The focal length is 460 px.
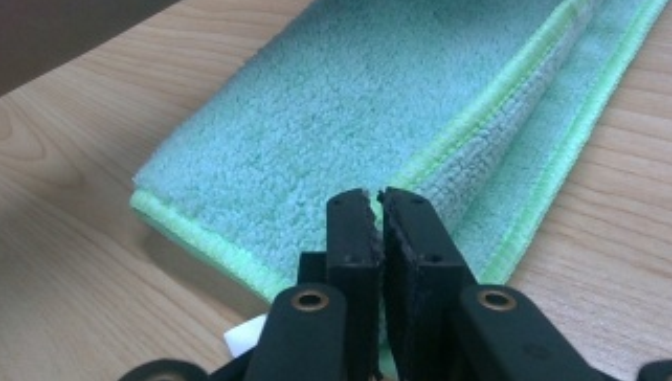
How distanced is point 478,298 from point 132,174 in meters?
0.161

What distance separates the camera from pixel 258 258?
0.370 feet

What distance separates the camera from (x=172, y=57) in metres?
0.242

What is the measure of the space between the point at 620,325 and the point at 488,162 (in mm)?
50

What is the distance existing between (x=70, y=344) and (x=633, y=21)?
0.734 ft

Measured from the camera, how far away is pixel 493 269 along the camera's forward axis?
102 mm

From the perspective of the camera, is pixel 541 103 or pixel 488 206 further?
pixel 541 103

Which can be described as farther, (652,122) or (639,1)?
(639,1)

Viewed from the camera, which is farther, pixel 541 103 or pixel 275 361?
pixel 541 103

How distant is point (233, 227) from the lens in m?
0.121

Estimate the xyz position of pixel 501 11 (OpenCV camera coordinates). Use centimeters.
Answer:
(6.1, -6.6, 16.8)

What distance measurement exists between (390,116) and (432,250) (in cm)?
7.8

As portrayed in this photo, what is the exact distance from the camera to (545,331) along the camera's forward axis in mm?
61

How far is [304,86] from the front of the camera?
16.5 centimetres

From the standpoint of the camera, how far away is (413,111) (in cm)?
14.5

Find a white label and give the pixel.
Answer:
(243, 338)

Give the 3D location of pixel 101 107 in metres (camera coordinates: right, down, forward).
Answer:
(-0.118, -0.042, 0.229)

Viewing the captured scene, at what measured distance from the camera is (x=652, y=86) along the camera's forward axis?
5.82 inches
